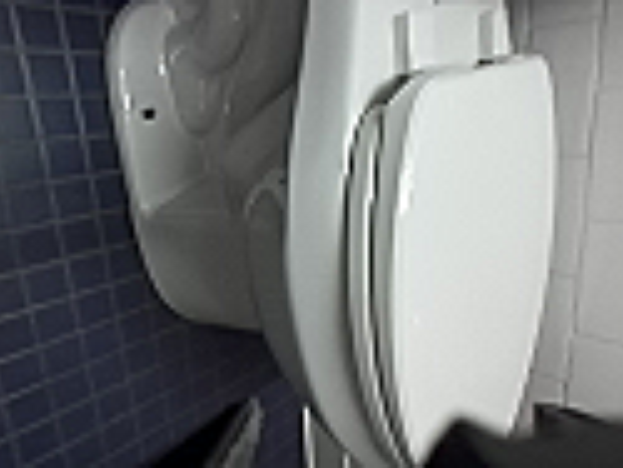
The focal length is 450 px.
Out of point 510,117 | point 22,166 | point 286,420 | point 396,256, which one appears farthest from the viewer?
point 286,420

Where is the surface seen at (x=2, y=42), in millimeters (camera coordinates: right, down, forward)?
(-351, -218, 508)

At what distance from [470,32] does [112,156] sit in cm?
46.8

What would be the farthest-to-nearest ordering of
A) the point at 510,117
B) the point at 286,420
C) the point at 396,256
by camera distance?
the point at 286,420 > the point at 510,117 > the point at 396,256

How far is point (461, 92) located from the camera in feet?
1.100

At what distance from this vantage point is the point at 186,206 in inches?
23.81

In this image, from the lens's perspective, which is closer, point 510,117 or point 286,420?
point 510,117

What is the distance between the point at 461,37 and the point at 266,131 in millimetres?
195

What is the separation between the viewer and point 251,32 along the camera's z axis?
51.4 centimetres

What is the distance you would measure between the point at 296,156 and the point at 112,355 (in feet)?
1.578

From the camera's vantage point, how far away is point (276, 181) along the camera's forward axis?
1.295ft

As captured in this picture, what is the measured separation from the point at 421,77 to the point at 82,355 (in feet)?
1.841

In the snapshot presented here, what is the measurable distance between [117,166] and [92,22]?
185 millimetres

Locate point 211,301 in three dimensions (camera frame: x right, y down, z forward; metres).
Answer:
(-0.141, 0.095, 0.627)

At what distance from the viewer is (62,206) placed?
0.568m

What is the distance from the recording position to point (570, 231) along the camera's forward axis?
59.6 centimetres

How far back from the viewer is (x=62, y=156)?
0.563m

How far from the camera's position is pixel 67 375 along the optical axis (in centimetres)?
59.3

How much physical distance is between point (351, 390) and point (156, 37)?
531mm

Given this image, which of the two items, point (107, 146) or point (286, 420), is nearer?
point (107, 146)

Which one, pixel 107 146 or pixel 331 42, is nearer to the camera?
pixel 331 42

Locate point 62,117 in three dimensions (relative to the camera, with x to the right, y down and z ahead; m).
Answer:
(-0.312, -0.147, 0.559)

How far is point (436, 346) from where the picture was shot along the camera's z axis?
35.1 cm
